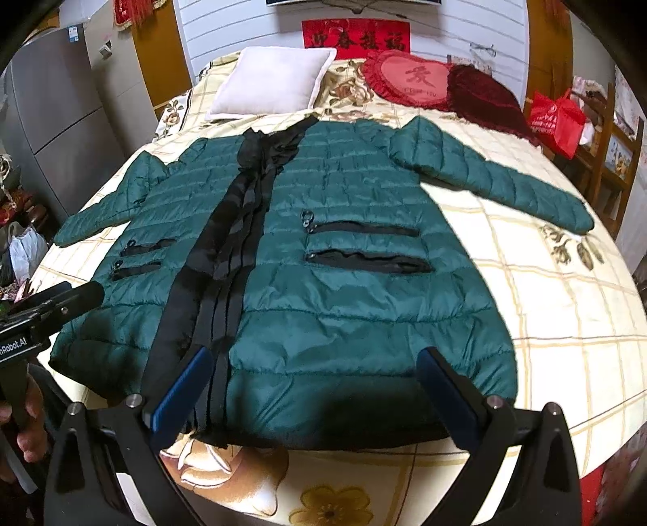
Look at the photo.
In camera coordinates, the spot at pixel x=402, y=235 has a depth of 22.9 cm.
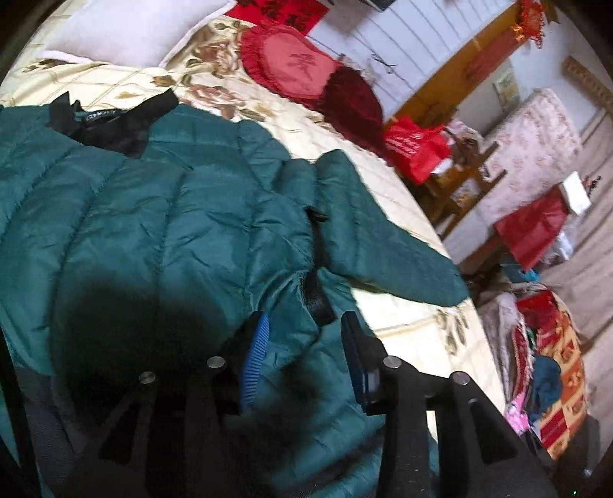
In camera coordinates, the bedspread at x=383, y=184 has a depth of 56.6 cm.
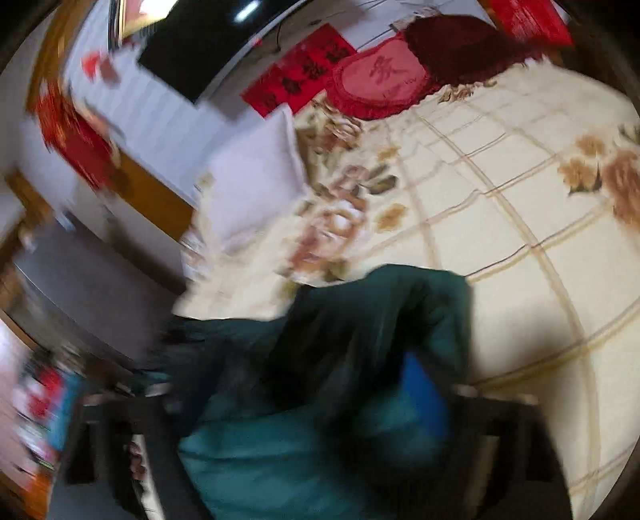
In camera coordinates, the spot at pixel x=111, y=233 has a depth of 144.5 cm.
